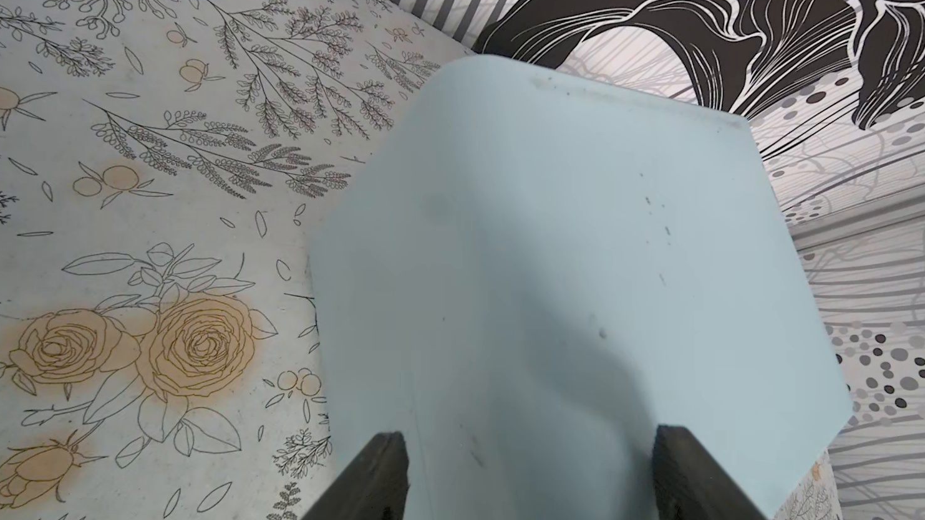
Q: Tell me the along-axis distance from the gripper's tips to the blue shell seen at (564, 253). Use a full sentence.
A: Moving straight along its axis, the tool tip reaches the level of the blue shell seen at (564, 253) after 2.2cm.
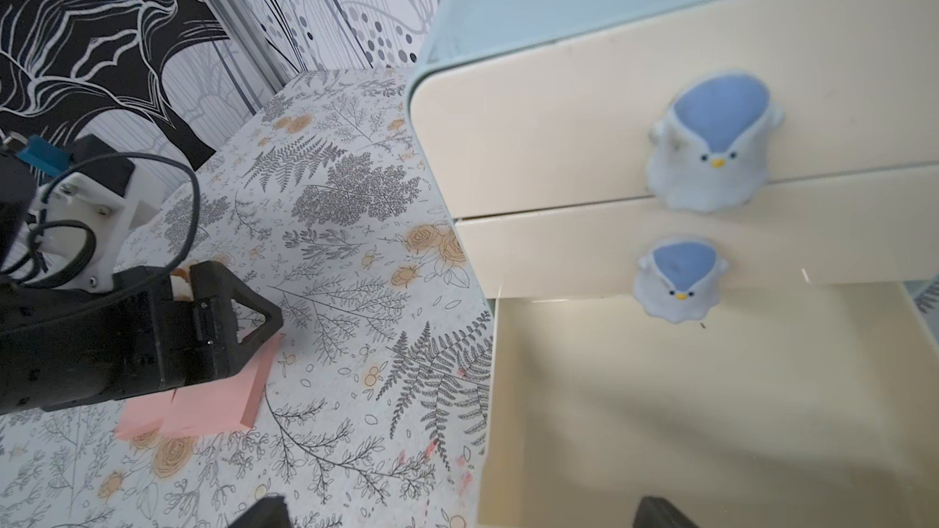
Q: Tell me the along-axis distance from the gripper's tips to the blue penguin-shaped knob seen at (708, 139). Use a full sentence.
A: Moving straight along its axis, the tool tip reaches the level of the blue penguin-shaped knob seen at (708, 139) after 3.3cm.
